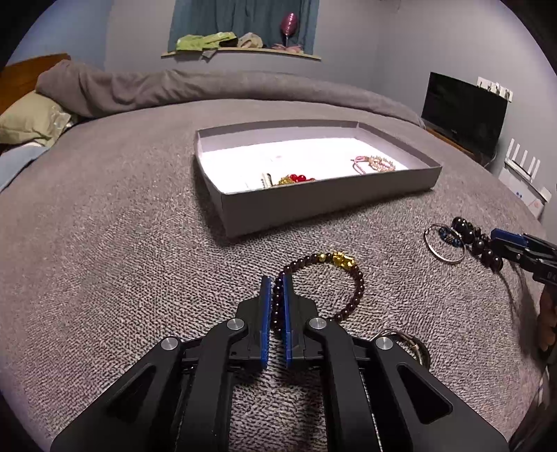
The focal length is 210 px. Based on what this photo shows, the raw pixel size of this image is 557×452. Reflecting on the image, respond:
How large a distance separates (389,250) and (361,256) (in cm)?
2.7

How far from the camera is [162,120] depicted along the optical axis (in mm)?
436

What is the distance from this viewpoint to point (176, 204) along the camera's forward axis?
180 millimetres

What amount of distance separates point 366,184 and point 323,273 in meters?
0.088

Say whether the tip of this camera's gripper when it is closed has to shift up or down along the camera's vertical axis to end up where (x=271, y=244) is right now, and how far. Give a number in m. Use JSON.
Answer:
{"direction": "up", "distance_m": 0.024}

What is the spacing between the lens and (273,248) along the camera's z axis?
150 mm

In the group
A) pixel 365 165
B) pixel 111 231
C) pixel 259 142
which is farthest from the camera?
pixel 259 142

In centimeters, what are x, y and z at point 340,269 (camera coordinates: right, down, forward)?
(4.2, 2.7, 13.9)

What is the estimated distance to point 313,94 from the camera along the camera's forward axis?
0.692 metres

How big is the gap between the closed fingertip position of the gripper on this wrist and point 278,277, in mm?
5

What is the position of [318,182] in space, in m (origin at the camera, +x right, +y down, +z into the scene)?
(0.028, -0.033, 0.147)

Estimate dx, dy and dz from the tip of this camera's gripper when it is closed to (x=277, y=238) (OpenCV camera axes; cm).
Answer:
(0.0, -2.8, 2.6)

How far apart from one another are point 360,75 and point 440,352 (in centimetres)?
275.8

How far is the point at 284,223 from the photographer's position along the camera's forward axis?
0.531 feet

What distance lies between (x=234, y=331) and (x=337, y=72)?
103.27 inches

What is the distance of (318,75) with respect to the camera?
187.5 cm

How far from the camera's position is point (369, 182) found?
0.171 meters

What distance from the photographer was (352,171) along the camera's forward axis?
25.2 centimetres

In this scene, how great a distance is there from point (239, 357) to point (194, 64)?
2308 mm

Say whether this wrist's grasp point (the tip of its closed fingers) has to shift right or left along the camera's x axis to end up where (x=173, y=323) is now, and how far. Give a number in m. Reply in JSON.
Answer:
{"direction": "left", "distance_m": 0.057}

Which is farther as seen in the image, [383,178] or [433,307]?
[383,178]

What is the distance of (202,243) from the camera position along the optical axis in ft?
0.492

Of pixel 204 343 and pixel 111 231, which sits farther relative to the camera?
pixel 111 231

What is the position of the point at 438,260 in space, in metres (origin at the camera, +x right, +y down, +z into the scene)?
(0.134, 0.026, 0.143)

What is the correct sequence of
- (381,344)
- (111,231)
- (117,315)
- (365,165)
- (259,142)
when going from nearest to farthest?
(381,344)
(117,315)
(111,231)
(365,165)
(259,142)

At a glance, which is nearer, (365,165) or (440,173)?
(365,165)

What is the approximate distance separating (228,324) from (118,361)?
0.073m
